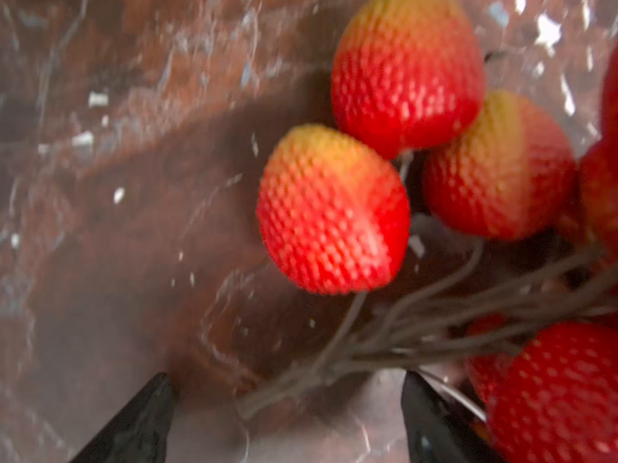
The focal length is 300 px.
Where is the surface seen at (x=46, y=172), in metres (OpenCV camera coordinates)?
(-0.075, -0.016, 0.080)

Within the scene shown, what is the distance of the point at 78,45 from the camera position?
0.254 feet

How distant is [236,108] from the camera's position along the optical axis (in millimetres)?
89

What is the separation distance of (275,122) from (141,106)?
0.129 ft

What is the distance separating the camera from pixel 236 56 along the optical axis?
0.087 metres

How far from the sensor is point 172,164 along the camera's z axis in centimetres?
8.7

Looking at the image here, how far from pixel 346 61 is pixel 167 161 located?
56mm

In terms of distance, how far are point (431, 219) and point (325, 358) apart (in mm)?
57

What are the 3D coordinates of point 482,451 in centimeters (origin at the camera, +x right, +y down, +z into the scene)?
(3.5, 4.2, 6.8)

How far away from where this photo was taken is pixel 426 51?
70 millimetres

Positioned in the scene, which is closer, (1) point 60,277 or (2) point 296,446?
(1) point 60,277

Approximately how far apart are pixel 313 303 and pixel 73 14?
0.105m

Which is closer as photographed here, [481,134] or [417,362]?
[481,134]

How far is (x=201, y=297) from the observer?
9.5cm

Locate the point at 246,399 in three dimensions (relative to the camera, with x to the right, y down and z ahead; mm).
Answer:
(-21, 52, 103)

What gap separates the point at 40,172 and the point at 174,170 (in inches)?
1.44

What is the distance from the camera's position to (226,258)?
0.311 ft

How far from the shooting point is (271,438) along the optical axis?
4.20 inches

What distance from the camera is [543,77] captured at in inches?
4.39

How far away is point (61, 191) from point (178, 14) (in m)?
0.058

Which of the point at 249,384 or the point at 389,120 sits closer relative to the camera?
the point at 389,120
